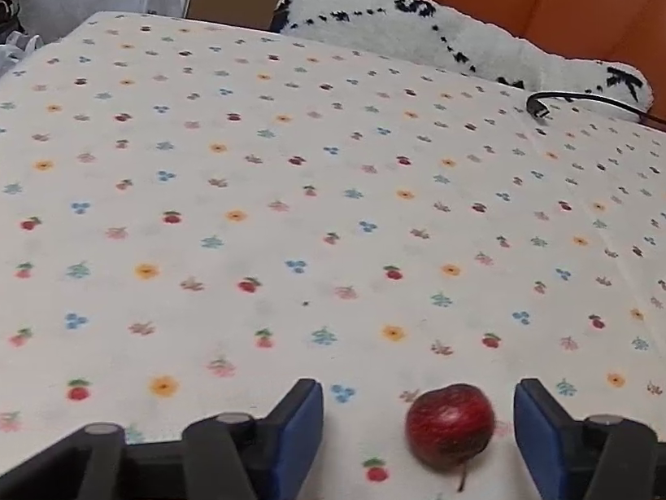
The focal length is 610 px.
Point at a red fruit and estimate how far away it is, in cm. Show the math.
Location: (449, 423)
Edges: (426, 464), (471, 385)
Span in pixels = sqrt((471 - 426)**2 + (464 - 385)**2) = 91 px
True span ~ 2.6 cm
Depth = focal length * true span / span in pixels = 610 * 2.6 / 91 = 17.4 cm
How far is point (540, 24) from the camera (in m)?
0.783
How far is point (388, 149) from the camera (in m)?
0.306
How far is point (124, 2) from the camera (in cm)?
118.2
